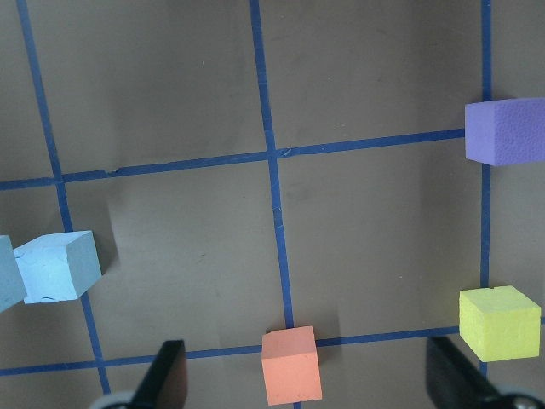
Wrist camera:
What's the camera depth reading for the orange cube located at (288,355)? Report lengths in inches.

16.9

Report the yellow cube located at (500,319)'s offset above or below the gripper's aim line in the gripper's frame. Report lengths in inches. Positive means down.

3.6

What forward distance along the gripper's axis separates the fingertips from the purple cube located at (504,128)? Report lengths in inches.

8.8

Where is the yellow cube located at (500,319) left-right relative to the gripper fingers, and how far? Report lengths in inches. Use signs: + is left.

-8.9

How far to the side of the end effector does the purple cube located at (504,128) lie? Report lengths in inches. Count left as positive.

-8.0

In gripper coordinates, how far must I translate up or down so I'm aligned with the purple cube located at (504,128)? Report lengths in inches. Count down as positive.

-4.1

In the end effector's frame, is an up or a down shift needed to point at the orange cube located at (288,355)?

down

